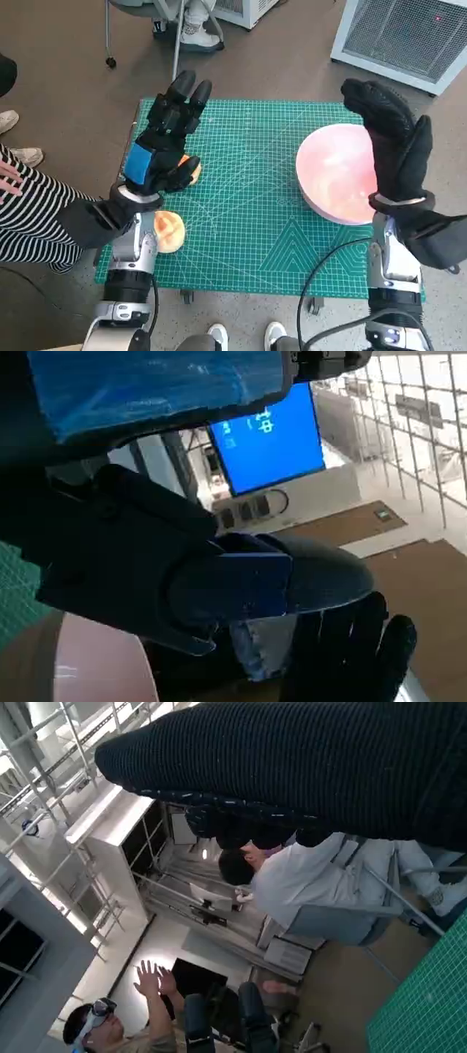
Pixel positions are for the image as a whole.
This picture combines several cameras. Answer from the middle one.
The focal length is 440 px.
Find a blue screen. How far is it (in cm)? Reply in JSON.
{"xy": [269, 441], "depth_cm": 143.4}
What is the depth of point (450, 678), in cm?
244.4
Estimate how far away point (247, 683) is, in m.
2.737
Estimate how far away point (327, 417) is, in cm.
519.7
